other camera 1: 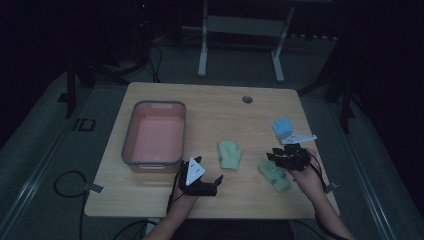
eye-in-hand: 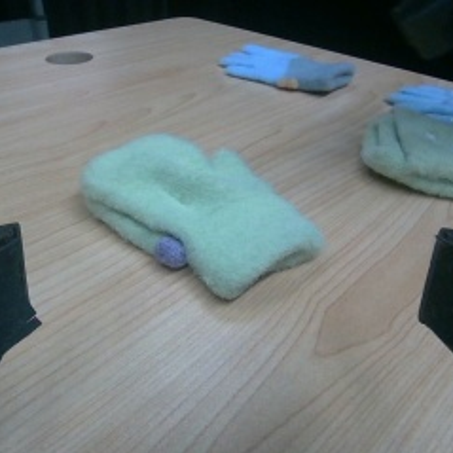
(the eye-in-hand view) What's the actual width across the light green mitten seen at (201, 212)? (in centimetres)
10.7 centimeters.

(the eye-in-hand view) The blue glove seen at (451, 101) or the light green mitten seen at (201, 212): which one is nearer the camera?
The light green mitten.

